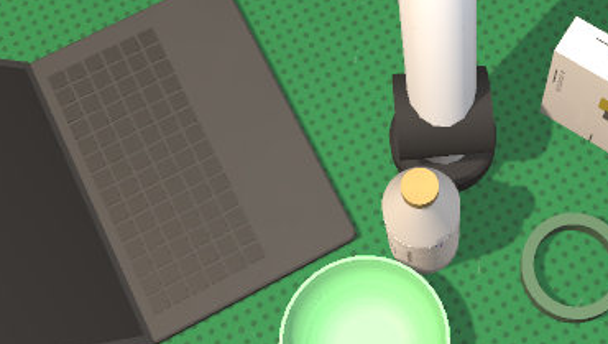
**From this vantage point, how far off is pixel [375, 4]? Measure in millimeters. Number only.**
1102

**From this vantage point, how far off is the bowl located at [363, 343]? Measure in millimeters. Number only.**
1002

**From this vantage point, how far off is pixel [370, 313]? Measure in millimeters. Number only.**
1009

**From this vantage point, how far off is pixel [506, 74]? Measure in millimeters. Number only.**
1063

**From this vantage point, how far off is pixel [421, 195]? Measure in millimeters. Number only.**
848

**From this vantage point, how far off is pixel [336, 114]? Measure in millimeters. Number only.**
1073

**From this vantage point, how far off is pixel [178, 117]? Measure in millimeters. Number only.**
1078

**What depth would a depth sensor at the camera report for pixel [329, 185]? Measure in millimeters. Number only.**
1041

